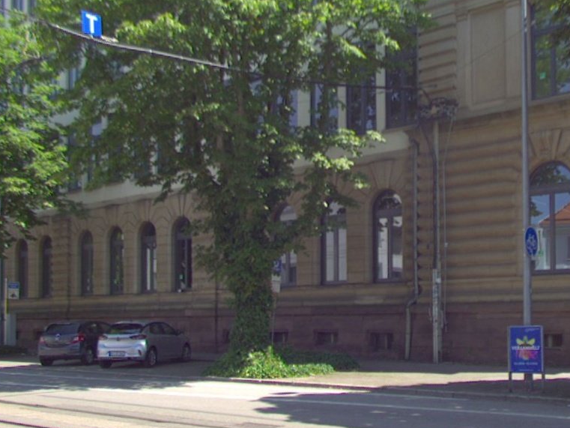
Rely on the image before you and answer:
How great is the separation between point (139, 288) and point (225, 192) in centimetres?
1335

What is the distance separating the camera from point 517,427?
389 inches

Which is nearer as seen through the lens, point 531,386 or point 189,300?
point 531,386

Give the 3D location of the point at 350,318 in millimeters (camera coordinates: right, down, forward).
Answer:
(2164, 3309, 24142)

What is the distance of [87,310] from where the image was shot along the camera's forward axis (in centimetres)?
3412

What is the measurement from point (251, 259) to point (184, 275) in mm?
16198

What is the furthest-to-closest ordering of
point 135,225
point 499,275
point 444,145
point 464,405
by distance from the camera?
point 135,225
point 444,145
point 499,275
point 464,405

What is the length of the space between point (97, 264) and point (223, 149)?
16.4 meters

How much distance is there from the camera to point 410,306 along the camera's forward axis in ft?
73.1

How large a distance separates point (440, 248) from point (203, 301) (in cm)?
1083

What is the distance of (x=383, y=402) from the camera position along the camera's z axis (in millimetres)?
13360

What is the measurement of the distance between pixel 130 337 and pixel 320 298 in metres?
6.39

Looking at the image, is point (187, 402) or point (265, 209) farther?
point (265, 209)

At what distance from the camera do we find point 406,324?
22273mm

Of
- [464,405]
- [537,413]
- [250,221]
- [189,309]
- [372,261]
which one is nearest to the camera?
[537,413]

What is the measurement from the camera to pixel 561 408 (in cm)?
1221

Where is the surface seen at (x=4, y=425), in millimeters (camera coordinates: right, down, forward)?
(-4049, 2992, 10993)

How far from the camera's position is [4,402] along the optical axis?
564 inches

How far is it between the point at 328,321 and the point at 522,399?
1192 cm

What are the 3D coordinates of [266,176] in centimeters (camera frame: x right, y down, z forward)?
(-46, -96, 2046)

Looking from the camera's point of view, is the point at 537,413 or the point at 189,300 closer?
the point at 537,413

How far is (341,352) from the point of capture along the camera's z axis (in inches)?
947

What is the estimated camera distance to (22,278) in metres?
39.4
